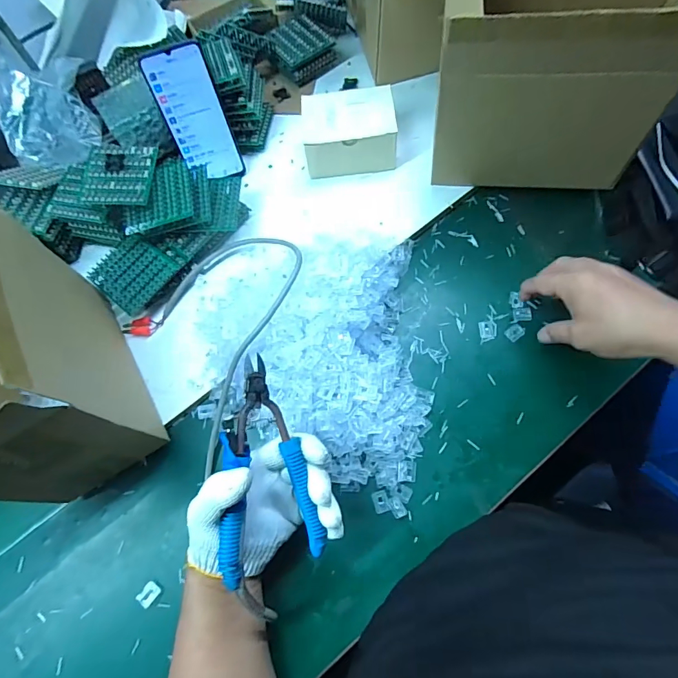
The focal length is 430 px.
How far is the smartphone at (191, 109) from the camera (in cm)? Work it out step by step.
Opposite edges: (166, 48), (215, 178)
Actual span across the view ~ 18.0 cm
Span in pixels = sqrt((215 - 166)**2 + (178 - 48)**2) = 139 px
Distance from the camera = focal length * actual span / span in pixels = 430 * 18.0 / 139 = 55.7 cm
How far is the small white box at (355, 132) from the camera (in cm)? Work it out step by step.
Opposite edges: (302, 138), (398, 127)
Actual span across the view ~ 13.0 cm
Span in pixels = sqrt((398 - 302)**2 + (138 - 127)**2) = 97 px
Distance from the camera = focal length * actual span / span in pixels = 430 * 13.0 / 97 = 57.6 cm
